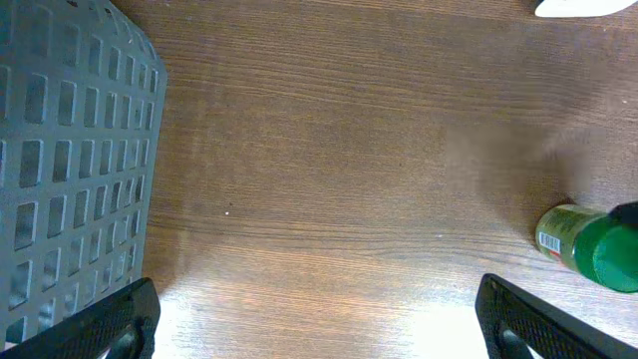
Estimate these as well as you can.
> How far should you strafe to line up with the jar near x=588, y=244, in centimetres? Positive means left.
-24
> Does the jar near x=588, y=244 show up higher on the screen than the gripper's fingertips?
yes
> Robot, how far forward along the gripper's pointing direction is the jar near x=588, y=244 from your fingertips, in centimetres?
16
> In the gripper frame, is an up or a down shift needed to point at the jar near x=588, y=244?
down
